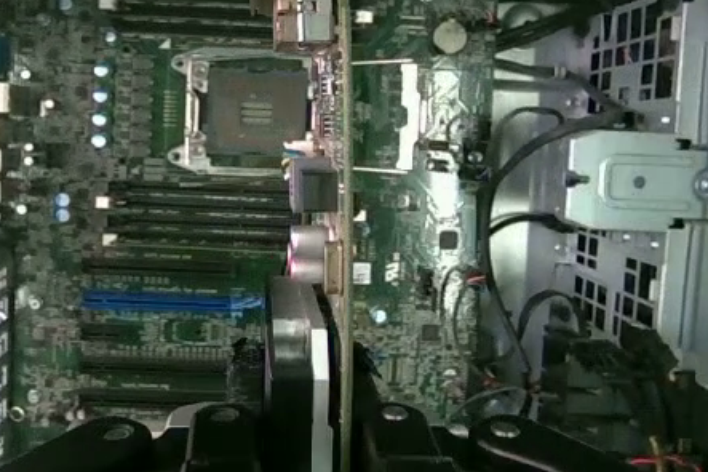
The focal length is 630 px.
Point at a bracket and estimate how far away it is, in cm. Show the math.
Location: (630, 181)
Endpoints: (650, 231), (654, 133)
Span in pixels = √((654 − 650)² + (231 − 133)²) = 98 px
Real span ≈ 4.8 cm
Depth = focal length × real span ÷ span in pixels = 630 × 4.8 ÷ 98 = 30.9 cm
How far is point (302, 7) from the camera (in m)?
0.124
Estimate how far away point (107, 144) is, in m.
0.376
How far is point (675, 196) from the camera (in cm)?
30.5
